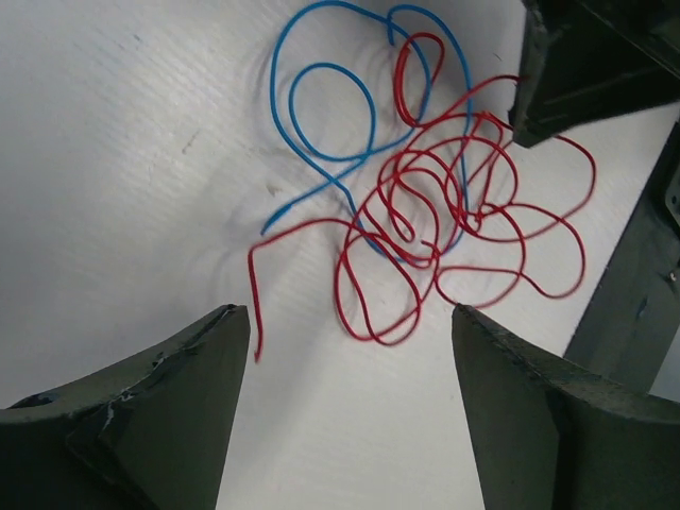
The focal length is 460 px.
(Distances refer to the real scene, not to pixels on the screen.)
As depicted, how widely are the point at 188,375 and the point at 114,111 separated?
106mm

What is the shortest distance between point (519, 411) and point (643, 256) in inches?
12.46

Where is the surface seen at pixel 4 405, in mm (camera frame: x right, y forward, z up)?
(-113, 156, -51)

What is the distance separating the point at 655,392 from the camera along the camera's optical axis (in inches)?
15.08

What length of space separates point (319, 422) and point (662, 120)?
31.6 centimetres

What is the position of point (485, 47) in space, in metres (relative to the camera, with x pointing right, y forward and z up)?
(0.074, 0.232, 0.106)

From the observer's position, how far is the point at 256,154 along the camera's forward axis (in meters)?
0.185

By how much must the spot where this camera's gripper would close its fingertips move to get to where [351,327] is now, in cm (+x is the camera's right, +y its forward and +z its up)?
(0.2, 7.0, -1.5)

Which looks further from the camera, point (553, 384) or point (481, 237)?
point (481, 237)

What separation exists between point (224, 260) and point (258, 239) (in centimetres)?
1.6

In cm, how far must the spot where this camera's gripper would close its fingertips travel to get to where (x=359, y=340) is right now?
7.7

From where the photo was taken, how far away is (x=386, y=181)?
0.216 metres

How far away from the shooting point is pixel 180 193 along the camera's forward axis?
17.3 centimetres

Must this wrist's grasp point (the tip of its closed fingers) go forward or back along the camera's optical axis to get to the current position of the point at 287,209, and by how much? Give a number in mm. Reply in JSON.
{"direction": "forward", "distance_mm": 45}

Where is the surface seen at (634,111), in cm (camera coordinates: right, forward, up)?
(12.3, 18.7, 6.0)

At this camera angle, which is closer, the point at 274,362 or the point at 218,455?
the point at 218,455

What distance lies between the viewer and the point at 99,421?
6.5 cm

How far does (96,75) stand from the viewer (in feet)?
0.508

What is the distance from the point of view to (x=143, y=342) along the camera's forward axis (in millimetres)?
175

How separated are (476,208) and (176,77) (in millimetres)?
159

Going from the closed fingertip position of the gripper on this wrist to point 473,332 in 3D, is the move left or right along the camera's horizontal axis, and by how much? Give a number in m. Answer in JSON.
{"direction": "right", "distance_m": 0.033}

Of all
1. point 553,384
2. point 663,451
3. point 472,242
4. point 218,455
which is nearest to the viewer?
point 663,451

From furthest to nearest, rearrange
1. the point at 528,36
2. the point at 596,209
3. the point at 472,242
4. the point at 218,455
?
1. the point at 596,209
2. the point at 472,242
3. the point at 528,36
4. the point at 218,455

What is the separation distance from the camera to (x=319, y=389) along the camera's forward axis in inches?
8.48

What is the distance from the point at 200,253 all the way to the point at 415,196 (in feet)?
0.347

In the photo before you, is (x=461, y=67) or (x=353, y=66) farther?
(x=461, y=67)

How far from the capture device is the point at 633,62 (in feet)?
0.554
